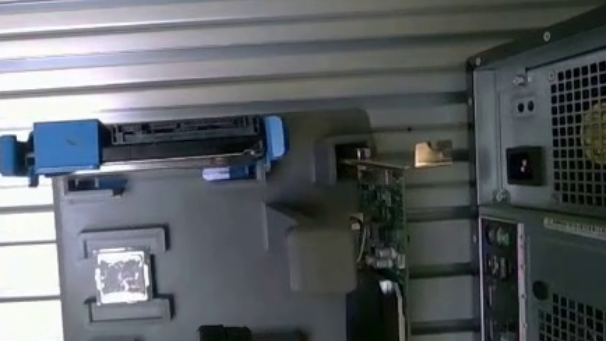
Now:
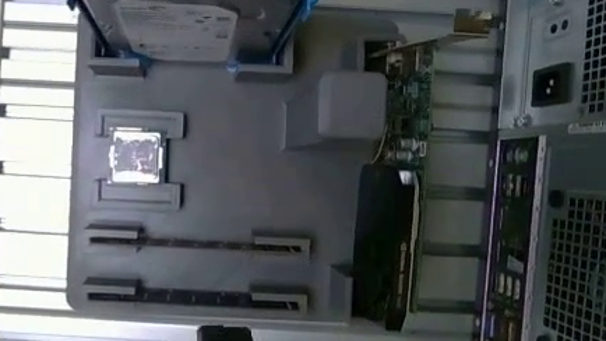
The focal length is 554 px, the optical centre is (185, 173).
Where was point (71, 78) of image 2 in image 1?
[50, 202]
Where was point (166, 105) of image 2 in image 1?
[146, 221]
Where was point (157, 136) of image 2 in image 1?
[140, 254]
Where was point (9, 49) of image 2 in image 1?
out of view
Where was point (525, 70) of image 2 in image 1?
[498, 144]
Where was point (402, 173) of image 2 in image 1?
[384, 284]
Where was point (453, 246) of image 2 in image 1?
[446, 322]
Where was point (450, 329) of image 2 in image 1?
out of view
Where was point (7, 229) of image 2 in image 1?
out of view
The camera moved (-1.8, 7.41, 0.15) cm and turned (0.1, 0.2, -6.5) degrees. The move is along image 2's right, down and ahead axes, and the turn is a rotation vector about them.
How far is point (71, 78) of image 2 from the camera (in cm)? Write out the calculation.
Match in image 1: (50, 202)
Lens distortion: small
Corrected for the turn = (50, 202) rotated by (-0.1, -0.2, 6.5) degrees = (45, 187)
Parallax in y = 187 - 78 = 109 px
Pixels from centre = 187 - 173 = 14 px
Depth = (focal length * move down - pixels from centre * move ahead) / parallax = (554 * 7.41 - 14 * 0.15) / 109 = (4105.14 - 2.1) / 109 = 4103.04 / 109 = 37.6 cm
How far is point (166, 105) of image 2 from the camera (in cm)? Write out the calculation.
Match in image 1: (146, 221)
Lens distortion: small
Corrected for the turn = (146, 221) rotated by (-0.1, -0.2, 6.5) degrees = (139, 217)
Parallax in y = 217 - 105 = 112 px
Pixels from centre = 217 - 173 = 44 px
Depth = (focal length * move down - pixels from centre * move ahead) / parallax = (554 * 7.41 - 44 * 0.15) / 112 = (4105.14 - 6.6) / 112 = 4098.54 / 112 = 36.6 cm
